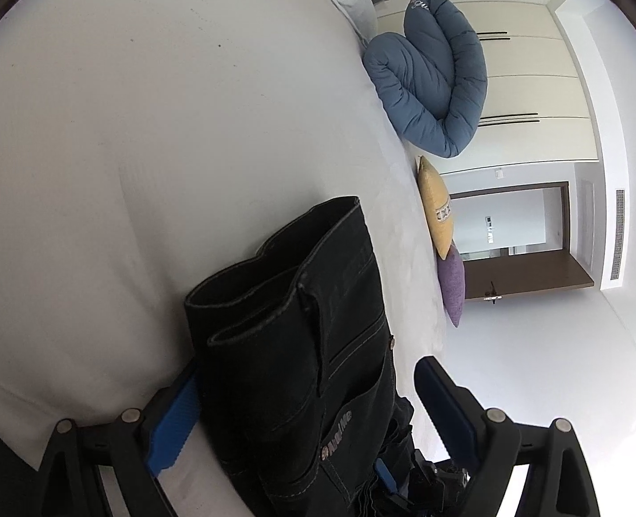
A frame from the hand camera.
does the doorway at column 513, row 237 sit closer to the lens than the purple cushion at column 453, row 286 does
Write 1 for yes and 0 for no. 0
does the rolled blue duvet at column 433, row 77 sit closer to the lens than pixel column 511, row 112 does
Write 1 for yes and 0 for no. 1
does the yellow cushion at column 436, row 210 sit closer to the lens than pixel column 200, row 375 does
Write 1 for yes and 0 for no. 0
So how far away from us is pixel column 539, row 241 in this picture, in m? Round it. 2.68 m
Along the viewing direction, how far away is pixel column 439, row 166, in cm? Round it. 203 cm
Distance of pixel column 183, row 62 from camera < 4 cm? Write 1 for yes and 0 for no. 0
